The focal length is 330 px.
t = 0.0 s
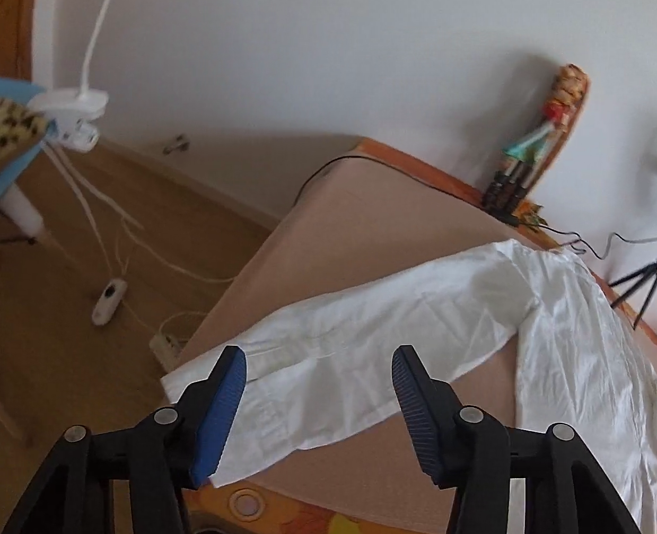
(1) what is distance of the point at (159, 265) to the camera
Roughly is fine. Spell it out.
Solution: twenty-five inches
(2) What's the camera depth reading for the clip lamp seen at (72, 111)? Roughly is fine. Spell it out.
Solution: ten inches
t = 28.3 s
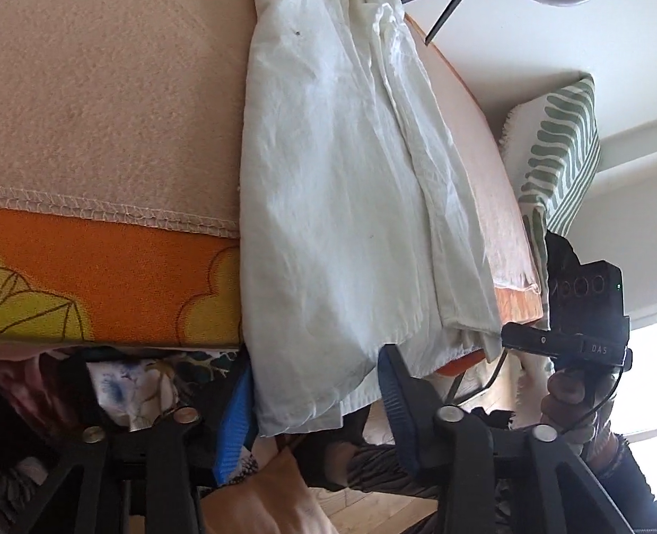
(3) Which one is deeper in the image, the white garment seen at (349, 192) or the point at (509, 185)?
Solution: the point at (509, 185)
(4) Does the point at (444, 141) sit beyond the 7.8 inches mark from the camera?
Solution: yep
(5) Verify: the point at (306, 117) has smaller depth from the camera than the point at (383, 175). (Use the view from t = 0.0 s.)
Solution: nope
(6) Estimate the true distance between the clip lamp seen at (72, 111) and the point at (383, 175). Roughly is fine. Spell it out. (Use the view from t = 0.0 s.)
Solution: seventeen inches
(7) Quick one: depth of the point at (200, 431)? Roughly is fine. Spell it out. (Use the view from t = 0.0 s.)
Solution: three inches
